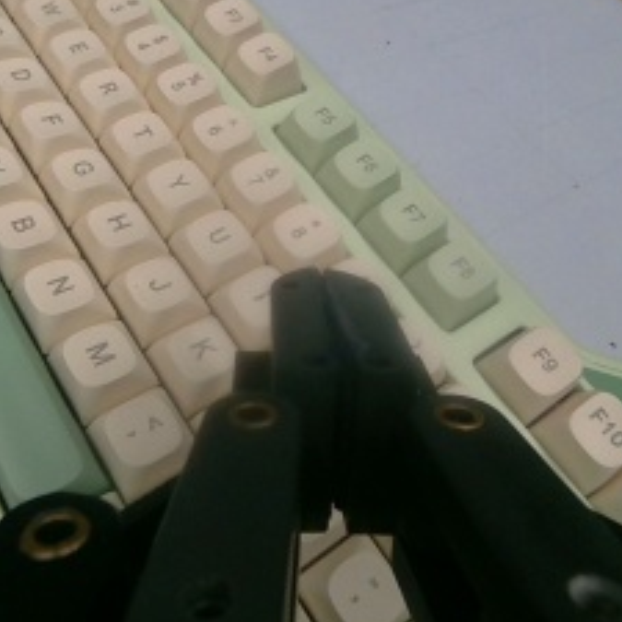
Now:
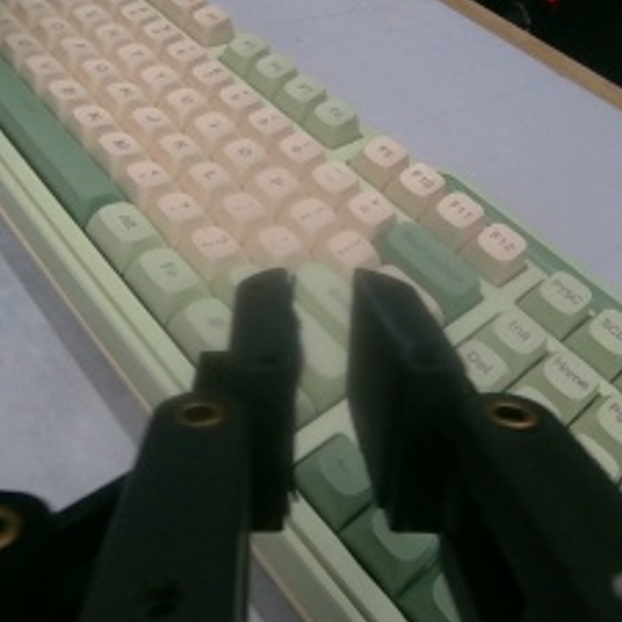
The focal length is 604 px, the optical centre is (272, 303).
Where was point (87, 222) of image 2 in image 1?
hidden
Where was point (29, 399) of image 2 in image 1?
out of view
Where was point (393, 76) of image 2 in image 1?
[518, 107]
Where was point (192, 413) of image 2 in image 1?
on the gripper
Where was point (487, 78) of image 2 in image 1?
out of view
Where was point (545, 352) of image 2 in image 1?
out of view
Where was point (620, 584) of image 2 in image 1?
on the gripper
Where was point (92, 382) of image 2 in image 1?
out of view
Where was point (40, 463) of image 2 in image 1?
out of view
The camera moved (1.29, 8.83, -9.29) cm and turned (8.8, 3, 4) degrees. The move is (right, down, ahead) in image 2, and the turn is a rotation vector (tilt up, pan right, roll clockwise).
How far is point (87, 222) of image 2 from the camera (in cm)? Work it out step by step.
Same point in image 1: hidden, so can't triangulate
Estimated depth ≈ 19.3 cm
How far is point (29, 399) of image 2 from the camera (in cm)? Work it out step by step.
Same point in image 1: out of view, so can't triangulate
Estimated depth ≈ 17.2 cm
